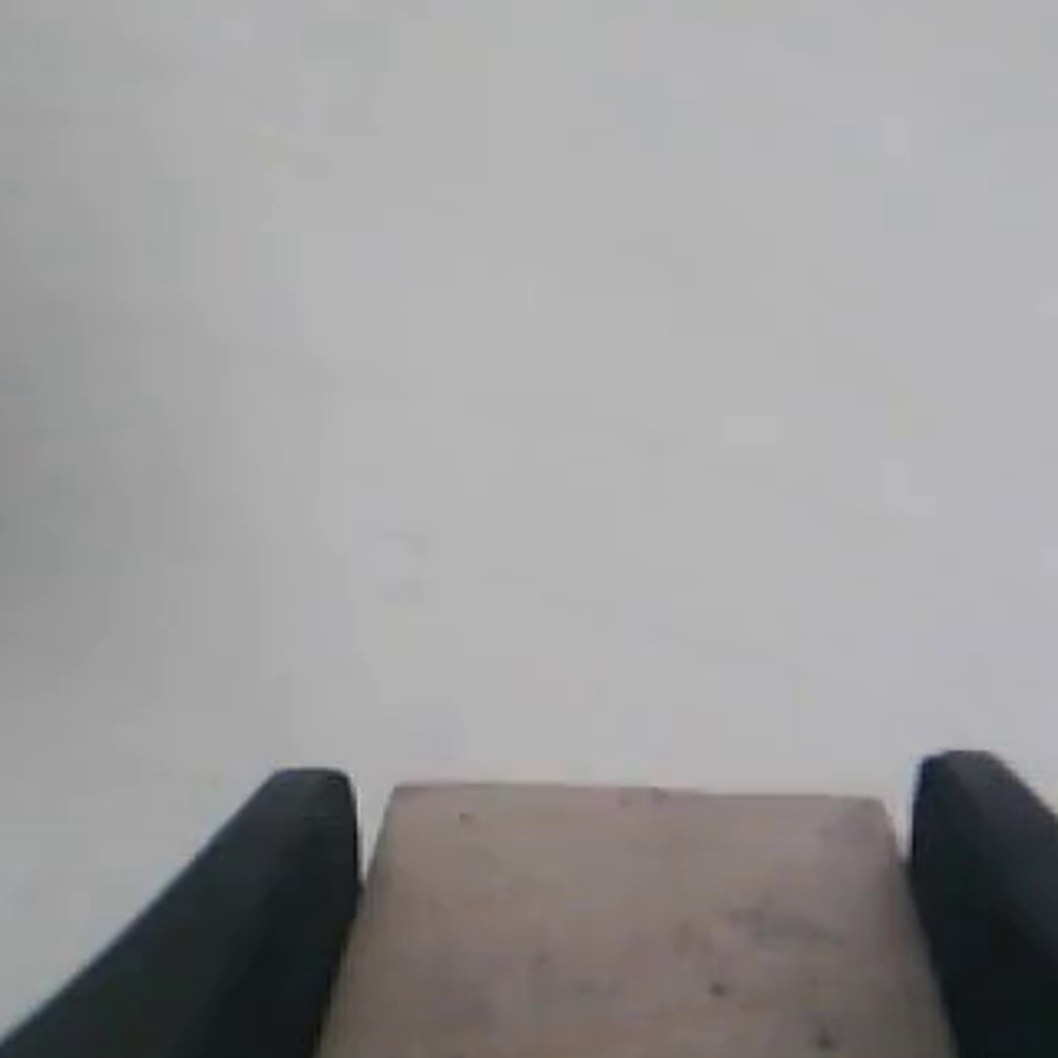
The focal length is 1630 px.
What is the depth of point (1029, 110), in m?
0.180
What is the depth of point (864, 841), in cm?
10.6
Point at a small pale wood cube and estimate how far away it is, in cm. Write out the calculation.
Pixel: (636, 1049)
Edge pixels: (325, 1038), (947, 1038)
Size in pixels = 947 - 325 = 622 px
True size: about 3.3 cm
Distance = focal length * true size / size in pixels = 1630 * 3.3 / 622 = 8.6 cm
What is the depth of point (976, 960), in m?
0.092
